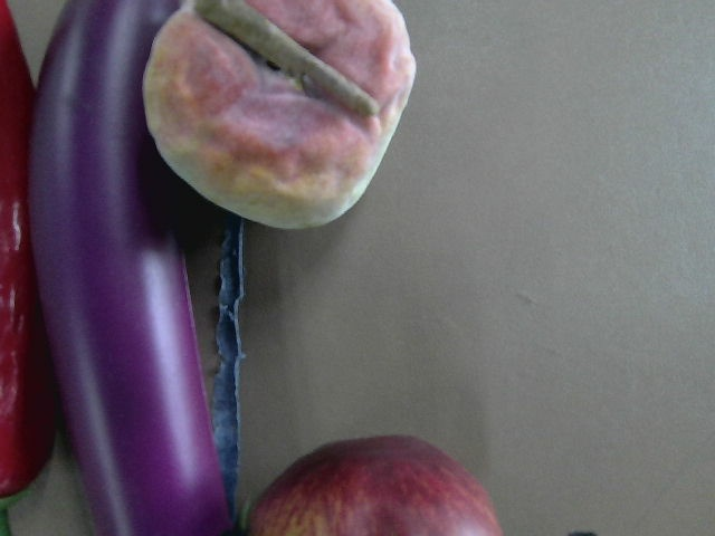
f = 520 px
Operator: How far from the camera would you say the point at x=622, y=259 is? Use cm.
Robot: The point at x=622, y=259 sits about 19.9 cm away.
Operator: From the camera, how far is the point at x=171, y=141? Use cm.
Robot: Its depth is about 13.2 cm.
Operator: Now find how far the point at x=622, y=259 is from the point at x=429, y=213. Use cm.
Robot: About 7.7 cm.
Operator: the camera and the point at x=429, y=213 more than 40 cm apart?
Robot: No.
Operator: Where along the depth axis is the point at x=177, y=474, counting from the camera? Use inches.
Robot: About 5.8 in from the camera.
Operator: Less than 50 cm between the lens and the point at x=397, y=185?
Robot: Yes.
